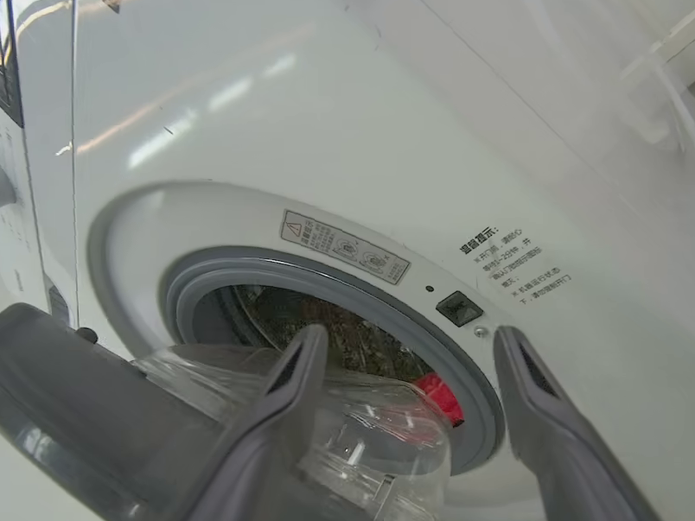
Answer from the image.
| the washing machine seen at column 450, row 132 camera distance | 159 mm. |
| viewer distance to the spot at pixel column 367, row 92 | 161 mm. |
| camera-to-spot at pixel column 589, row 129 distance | 215 mm. |
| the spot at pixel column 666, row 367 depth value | 189 mm. |
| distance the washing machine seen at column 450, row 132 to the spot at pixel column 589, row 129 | 109 mm. |
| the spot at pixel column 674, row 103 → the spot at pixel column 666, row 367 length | 314 mm. |
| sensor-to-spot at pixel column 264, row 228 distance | 272 mm. |
